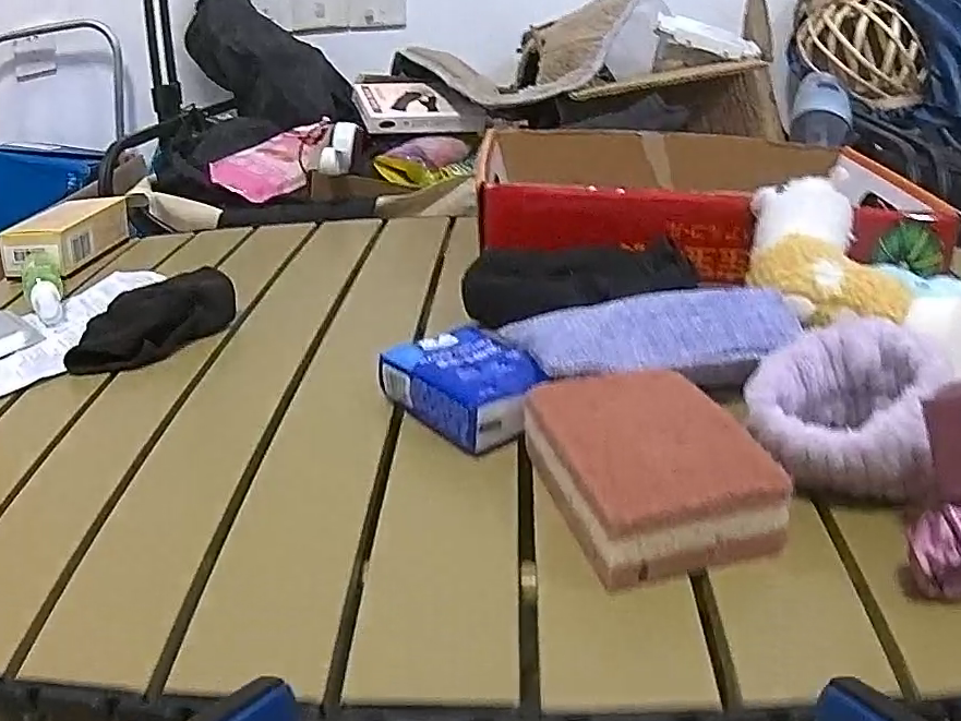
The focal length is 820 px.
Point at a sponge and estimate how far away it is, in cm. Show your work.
Pixel: (658, 472)
Edges: (549, 495), (760, 445)
Size in pixels = √((760 - 549)² + (495 - 445)²) = 217 px
Actual size ≈ 8.1 cm
Distance from the camera = focal length × actual size / size in pixels = 820 × 8.1 / 217 = 30.6 cm
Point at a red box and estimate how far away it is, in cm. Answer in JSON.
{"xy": [620, 218], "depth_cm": 48.8}
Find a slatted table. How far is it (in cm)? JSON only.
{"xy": [149, 517], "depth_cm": 30.5}
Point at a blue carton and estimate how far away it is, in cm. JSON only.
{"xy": [454, 386], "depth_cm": 34.5}
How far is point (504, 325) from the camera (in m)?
0.454
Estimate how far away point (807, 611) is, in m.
0.268
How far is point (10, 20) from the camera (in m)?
0.957
